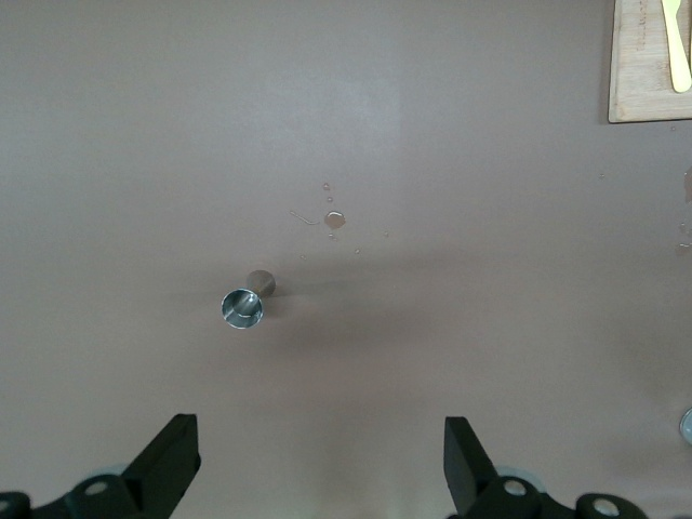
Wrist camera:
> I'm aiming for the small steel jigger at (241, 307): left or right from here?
I'm going with left.
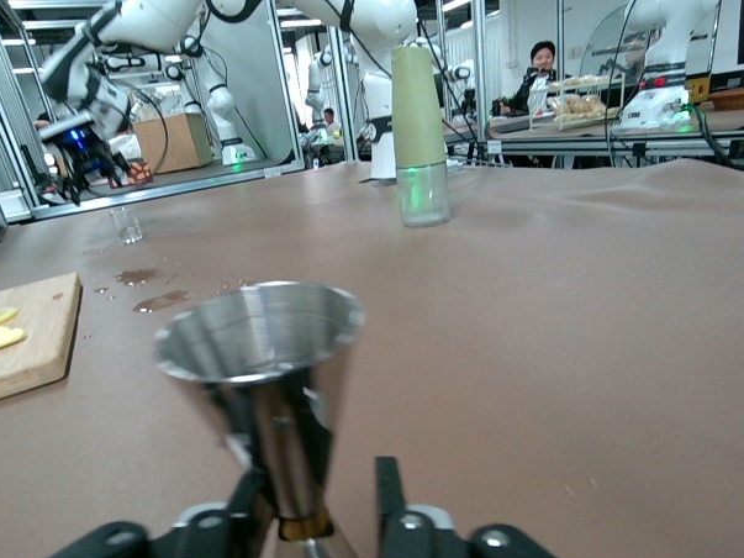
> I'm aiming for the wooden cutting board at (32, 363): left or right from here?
I'm going with left.
